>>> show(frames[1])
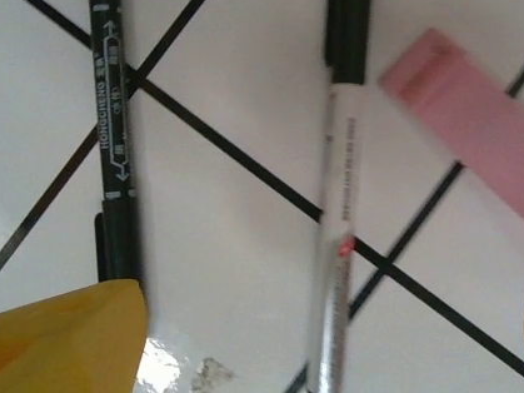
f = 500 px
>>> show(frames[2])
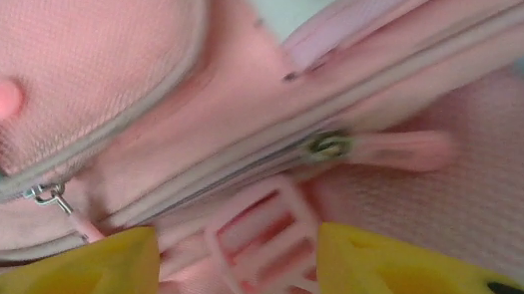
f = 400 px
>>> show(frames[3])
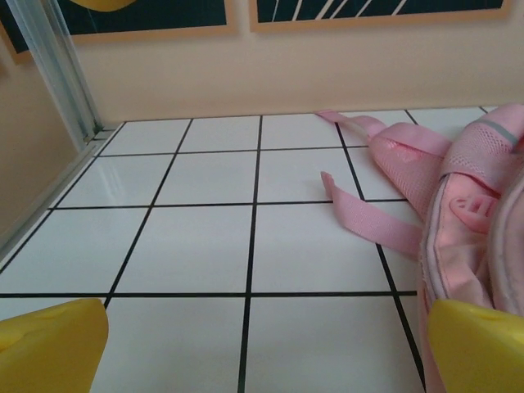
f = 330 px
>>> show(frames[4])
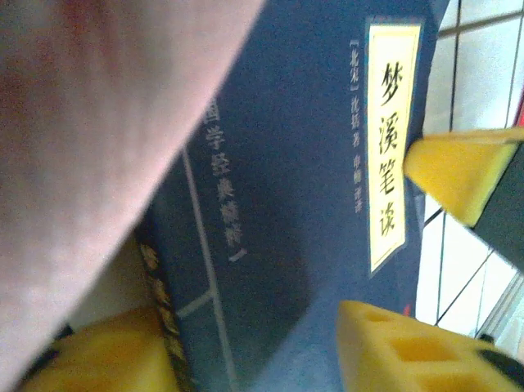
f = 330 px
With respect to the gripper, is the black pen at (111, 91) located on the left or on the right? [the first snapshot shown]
Left
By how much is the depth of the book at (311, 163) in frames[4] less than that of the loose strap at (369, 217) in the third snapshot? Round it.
17 cm
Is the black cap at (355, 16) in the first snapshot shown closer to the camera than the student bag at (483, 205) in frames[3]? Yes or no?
Yes
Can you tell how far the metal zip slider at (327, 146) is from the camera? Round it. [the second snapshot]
11 cm
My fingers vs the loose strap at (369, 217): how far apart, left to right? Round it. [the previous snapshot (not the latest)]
Right by 9 cm
